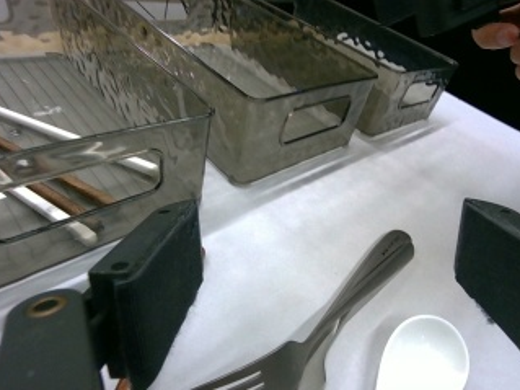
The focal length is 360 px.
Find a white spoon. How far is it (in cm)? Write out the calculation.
Pixel: (424, 361)
Endpoints: (383, 352), (467, 352)
Size in the image = 467 − 383 = 84 px
Physical size ≈ 4.7 cm
Distance = focal length × physical size / size in the image = 360 × 4.7 / 84 = 20.1 cm
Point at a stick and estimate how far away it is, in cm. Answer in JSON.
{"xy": [142, 165], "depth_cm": 25.4}
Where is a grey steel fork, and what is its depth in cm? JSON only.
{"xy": [274, 372], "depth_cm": 17.3}
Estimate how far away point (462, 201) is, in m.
0.35
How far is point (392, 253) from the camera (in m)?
0.26
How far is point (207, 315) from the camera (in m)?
0.19
